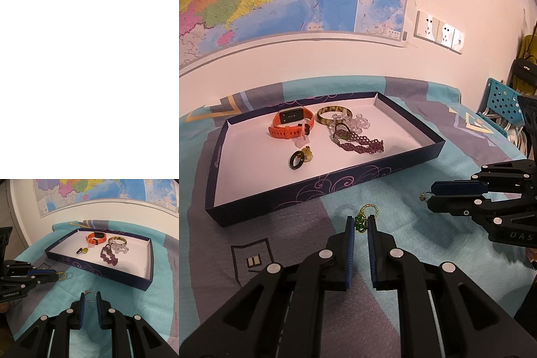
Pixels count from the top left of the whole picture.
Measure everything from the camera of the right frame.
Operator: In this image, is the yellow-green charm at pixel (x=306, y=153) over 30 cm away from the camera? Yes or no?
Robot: No.
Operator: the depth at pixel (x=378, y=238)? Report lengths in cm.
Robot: About 9 cm.
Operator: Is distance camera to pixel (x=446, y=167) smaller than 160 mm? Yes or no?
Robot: No.
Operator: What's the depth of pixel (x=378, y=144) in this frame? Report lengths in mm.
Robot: About 225 mm.
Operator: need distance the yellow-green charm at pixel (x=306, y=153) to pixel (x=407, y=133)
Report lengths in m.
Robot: About 0.17 m.
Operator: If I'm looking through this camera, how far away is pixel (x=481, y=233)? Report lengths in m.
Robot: About 0.15 m.
